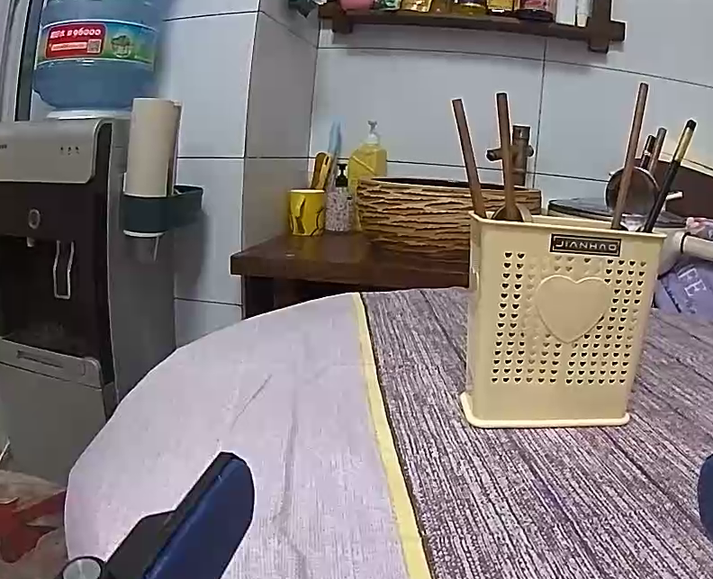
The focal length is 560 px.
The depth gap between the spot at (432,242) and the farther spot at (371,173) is 0.33 metres.
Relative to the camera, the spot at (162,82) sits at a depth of 1.08 metres.
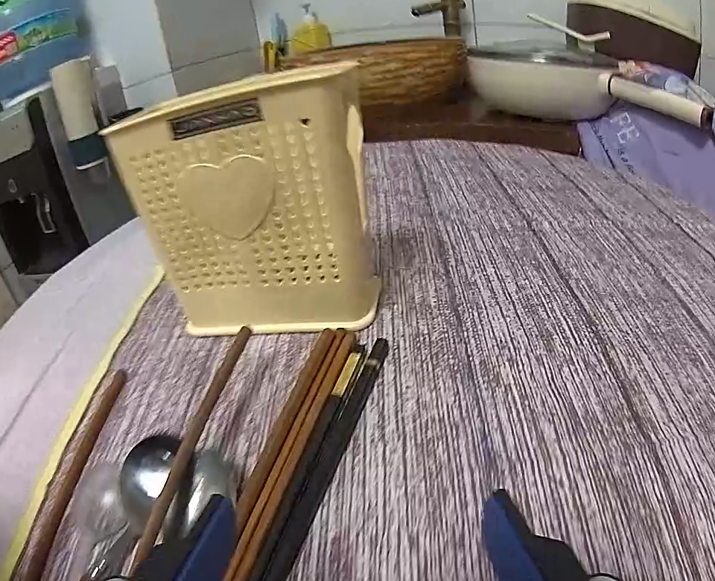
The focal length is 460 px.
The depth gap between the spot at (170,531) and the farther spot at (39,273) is 0.78 metres.
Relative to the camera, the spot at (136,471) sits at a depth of 0.18 metres.
